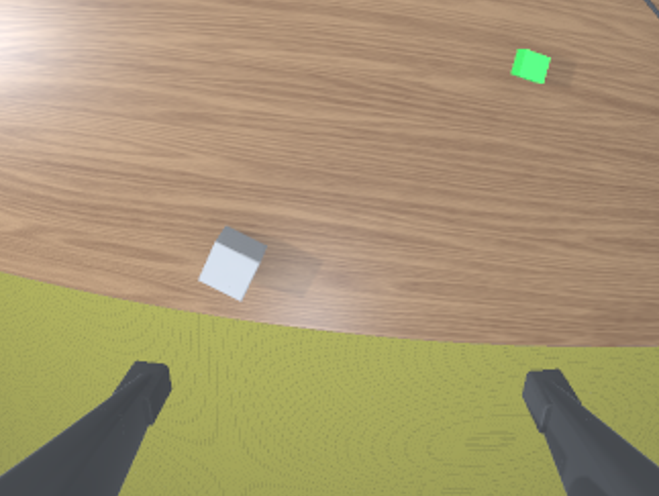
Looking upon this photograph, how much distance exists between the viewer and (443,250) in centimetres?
45.1

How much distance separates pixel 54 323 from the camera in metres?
1.427

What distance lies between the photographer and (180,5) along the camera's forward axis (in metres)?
0.381

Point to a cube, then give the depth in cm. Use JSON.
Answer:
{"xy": [233, 262], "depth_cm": 41.8}

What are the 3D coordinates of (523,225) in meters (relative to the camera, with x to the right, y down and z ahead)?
(0.172, -0.017, 0.440)

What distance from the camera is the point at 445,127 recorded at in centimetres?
41.1

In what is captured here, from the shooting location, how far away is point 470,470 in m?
1.571

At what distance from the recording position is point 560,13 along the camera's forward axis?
14.59 inches

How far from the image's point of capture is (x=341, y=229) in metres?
0.447

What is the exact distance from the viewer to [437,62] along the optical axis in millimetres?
392

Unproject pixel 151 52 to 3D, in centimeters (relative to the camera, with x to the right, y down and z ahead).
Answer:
(-15.1, -16.1, 39.6)
